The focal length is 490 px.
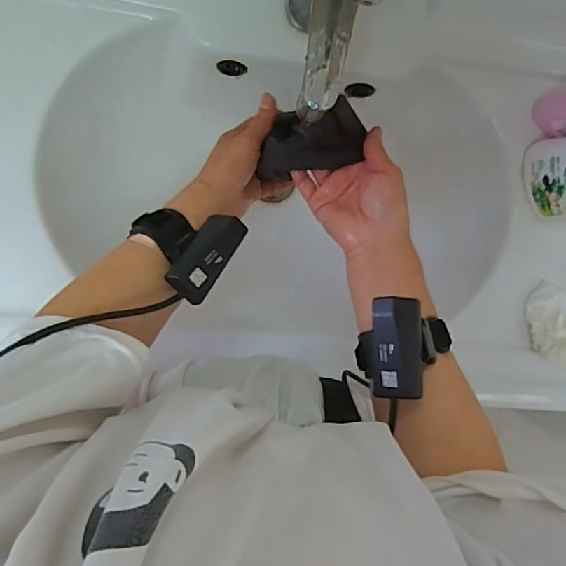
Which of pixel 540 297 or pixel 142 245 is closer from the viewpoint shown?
pixel 142 245

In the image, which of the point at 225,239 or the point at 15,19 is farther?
the point at 15,19

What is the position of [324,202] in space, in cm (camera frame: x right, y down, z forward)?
(3.7, -7.2, 43.5)

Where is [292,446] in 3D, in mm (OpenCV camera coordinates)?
(6, 97, 296)

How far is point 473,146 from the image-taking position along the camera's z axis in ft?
1.776

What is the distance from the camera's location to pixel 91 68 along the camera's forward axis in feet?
1.583

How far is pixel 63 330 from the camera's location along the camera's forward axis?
1.010ft

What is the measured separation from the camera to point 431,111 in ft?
1.756

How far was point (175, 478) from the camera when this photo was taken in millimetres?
218

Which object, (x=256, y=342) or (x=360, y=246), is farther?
(x=256, y=342)

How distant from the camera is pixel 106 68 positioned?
0.492m

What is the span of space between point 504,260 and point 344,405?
27.1 cm

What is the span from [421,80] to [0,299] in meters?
0.493

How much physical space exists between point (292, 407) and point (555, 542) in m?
0.179

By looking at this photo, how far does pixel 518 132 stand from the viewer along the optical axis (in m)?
0.539

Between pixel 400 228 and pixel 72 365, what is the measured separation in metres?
0.260

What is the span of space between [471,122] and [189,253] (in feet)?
1.187

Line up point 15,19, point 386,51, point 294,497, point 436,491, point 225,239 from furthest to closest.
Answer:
point 386,51
point 15,19
point 225,239
point 436,491
point 294,497

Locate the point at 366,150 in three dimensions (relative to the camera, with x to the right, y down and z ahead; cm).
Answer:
(7.3, -11.6, 42.4)

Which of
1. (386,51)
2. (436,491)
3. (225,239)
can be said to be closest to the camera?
(436,491)

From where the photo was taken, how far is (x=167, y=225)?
0.386 m

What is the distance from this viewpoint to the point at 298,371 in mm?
416

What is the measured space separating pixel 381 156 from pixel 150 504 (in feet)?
1.032
